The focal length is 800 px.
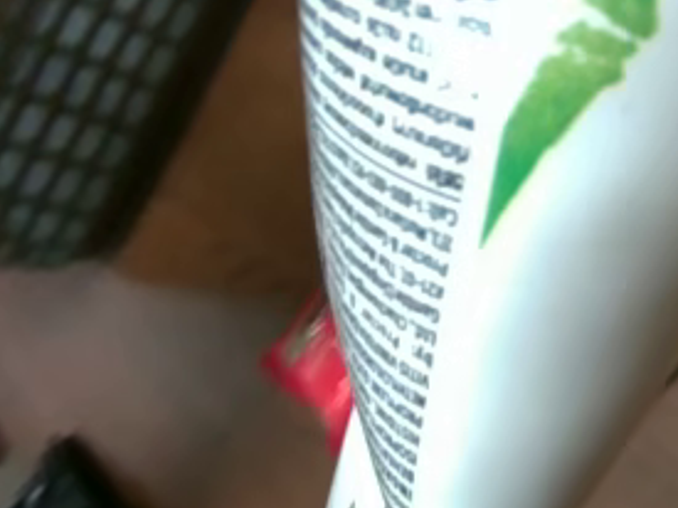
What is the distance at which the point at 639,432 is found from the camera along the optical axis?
14.49 inches

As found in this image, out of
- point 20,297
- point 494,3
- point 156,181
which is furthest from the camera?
point 20,297

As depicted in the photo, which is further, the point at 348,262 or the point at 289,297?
the point at 289,297

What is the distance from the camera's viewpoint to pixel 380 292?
72 mm

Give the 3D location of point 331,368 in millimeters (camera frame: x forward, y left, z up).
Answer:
(470, 3, -66)

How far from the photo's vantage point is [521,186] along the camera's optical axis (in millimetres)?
61

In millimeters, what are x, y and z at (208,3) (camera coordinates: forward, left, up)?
(613, 94, 185)

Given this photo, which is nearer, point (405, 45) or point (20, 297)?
point (405, 45)

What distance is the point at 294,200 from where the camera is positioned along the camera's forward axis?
0.57m

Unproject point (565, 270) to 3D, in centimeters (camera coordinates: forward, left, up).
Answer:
(6.3, -1.8, -0.1)

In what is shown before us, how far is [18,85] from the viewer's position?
55.0 cm

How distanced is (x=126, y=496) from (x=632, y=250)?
609 millimetres

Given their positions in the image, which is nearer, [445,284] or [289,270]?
[445,284]

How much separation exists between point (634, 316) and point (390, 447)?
26mm

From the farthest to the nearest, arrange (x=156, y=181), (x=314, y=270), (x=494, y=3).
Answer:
(x=156, y=181), (x=314, y=270), (x=494, y=3)

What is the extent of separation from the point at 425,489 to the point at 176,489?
0.54m

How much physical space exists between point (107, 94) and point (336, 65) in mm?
555

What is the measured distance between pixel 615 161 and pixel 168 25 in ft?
1.89

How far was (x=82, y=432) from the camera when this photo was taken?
67.2 cm

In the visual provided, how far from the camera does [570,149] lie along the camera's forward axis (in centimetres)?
5.9

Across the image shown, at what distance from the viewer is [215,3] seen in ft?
2.03

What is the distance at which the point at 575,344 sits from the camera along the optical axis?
65 millimetres

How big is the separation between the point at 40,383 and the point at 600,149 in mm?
730
